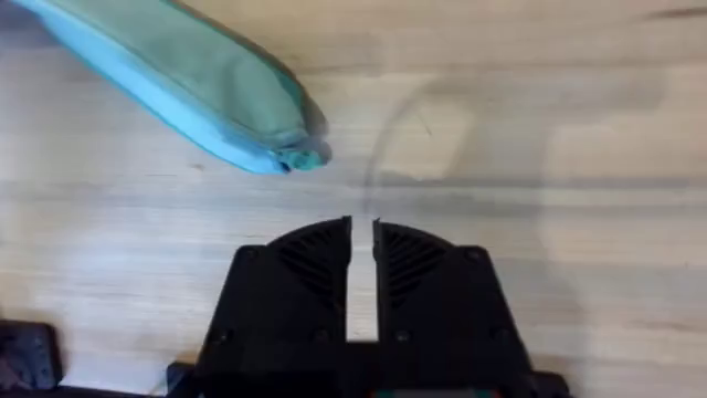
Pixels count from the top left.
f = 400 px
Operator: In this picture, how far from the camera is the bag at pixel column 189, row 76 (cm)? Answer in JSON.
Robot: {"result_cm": 26.6}
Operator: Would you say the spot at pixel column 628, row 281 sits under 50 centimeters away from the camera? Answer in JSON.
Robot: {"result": true}
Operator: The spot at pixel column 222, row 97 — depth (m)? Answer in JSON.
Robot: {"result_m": 0.271}
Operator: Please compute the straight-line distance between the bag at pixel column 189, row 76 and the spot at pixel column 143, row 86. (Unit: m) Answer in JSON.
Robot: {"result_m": 0.034}
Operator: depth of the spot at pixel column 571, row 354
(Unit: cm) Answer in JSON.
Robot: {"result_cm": 33.8}
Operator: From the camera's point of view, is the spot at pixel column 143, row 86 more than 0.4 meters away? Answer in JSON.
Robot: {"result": false}
